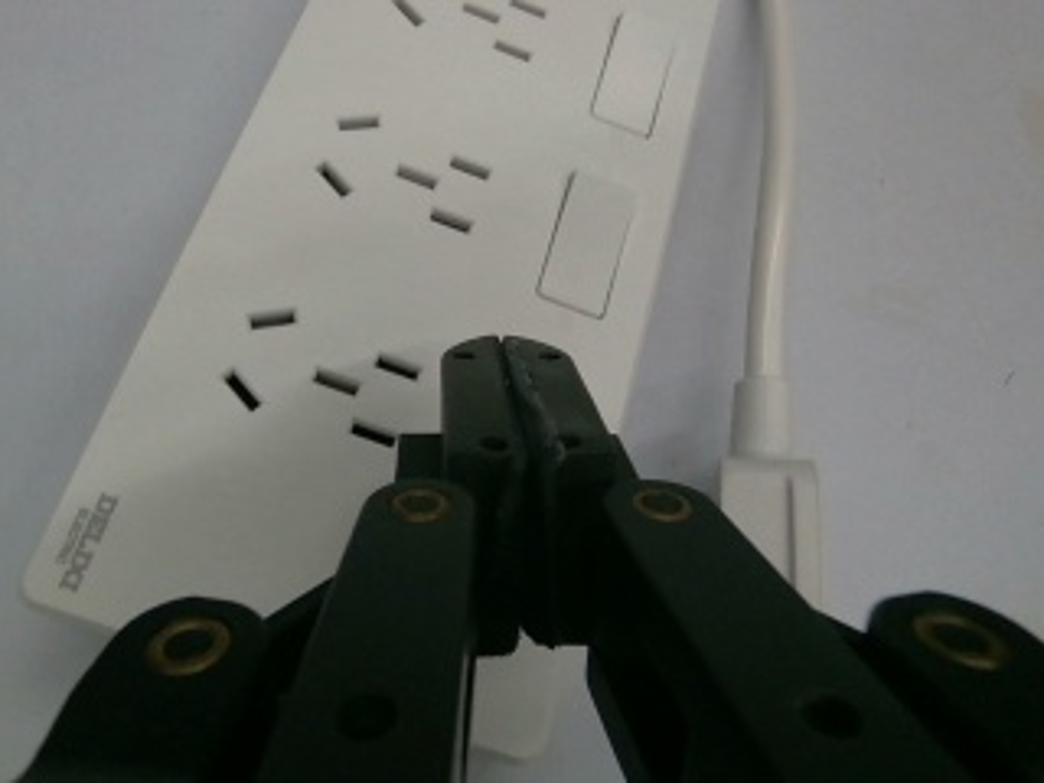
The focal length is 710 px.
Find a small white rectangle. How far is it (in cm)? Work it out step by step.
Position in the image: (598, 203)
Endpoints: (557, 235), (616, 253)
Span in the image = sqrt((616 - 557)^2 + (253 - 235)^2) = 62 px
Real span: about 1.2 cm
Distance = focal length * real span / span in the image = 710 * 1.2 / 62 = 13.7 cm
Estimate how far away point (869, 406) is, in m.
0.17
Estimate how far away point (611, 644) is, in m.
0.08
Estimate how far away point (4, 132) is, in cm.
14.9
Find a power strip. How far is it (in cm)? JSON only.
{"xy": [442, 203], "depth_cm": 13.5}
